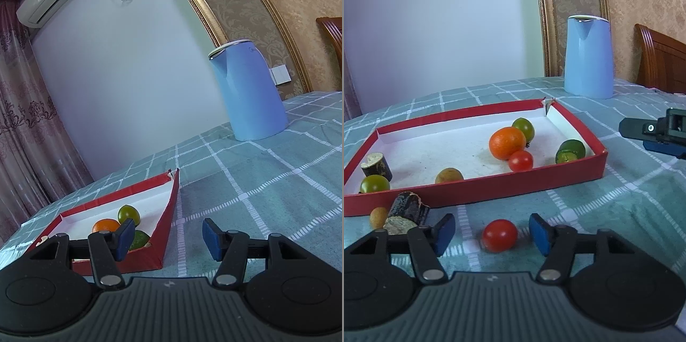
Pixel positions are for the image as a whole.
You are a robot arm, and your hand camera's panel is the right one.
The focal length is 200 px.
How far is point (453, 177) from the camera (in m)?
0.188
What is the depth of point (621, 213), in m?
0.154
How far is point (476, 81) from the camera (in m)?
1.064
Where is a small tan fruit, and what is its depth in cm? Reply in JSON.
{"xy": [378, 214], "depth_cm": 15.9}
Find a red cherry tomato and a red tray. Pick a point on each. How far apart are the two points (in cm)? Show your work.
Red cherry tomato: at (500, 235), depth: about 13.7 cm
Red tray: at (471, 191), depth: about 18.0 cm
Gap across the image: about 3.7 cm
Depth gap = 18.0 - 13.7 = 4.3 cm
Straight-line distance = sqrt(gap across the image^2 + depth gap^2) = sqrt(3.7^2 + 4.3^2) = 5.7 cm
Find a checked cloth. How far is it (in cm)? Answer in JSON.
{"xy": [631, 214], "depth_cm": 14.9}
